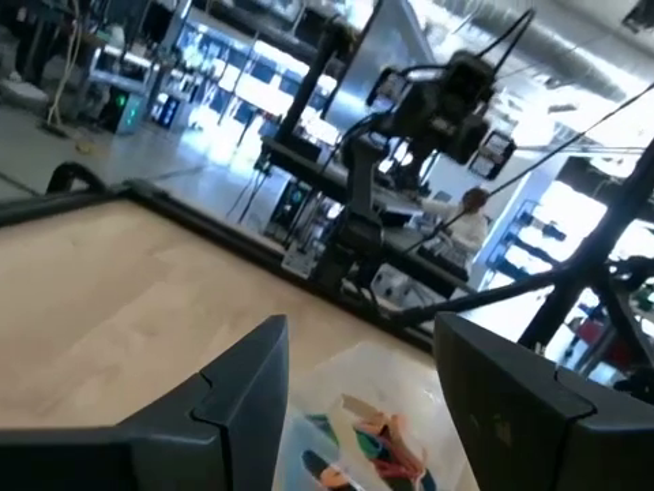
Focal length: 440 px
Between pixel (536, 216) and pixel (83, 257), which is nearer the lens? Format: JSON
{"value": "pixel (83, 257)"}
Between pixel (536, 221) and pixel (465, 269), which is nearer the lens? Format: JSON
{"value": "pixel (465, 269)"}
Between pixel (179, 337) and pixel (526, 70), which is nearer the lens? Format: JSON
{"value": "pixel (179, 337)"}
